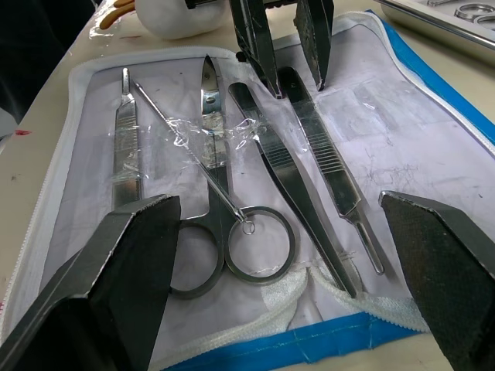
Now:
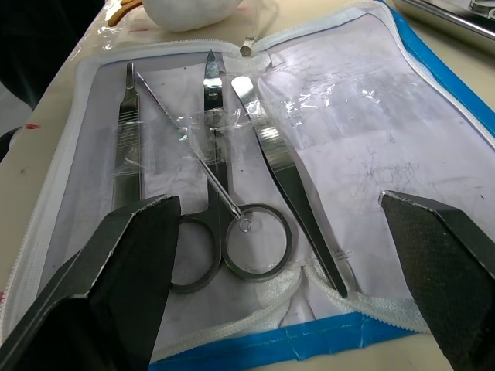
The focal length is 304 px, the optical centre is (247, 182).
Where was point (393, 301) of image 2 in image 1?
[400, 300]
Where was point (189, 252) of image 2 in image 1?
[191, 256]
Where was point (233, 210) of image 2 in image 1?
[235, 213]
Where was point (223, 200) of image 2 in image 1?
[224, 203]
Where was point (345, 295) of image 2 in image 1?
[354, 295]
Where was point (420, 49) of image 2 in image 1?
[411, 56]
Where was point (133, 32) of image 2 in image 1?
[125, 38]
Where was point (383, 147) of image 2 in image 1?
[381, 150]
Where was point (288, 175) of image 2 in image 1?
[291, 178]
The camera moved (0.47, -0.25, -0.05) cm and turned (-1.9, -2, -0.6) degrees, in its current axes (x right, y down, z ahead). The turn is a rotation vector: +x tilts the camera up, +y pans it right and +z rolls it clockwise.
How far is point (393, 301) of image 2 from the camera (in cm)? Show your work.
Same point in image 1: (400, 300)
Lens distortion: small
With the camera's turn undone = (400, 300) rotated by (1.9, 2, 0.6) degrees = (410, 292)
Shift in x = 410 - 393 = 17 px
Pixels from centre = 410 - 247 = 163 px
Depth = (focal length · move right - pixels from centre · move ahead) / shift = (304 · 0.47 - 163 · (-0.05)) / 17 = (142.88 - (-8.15)) / 17 = 151.03 / 17 = 8.9 cm
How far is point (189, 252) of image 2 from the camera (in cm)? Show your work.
Same point in image 1: (191, 256)
Lens distortion: small
With the camera's turn undone = (191, 256) rotated by (1.9, 2, 0.6) degrees = (202, 244)
Shift in x = 202 - 189 = 13 px
Pixels from centre = 202 - 247 = -45 px
Depth = (focal length · move right - pixels from centre · move ahead) / shift = (304 · 0.47 - (-45) · (-0.05)) / 13 = (142.88 - 2.25) / 13 = 140.63 / 13 = 10.8 cm
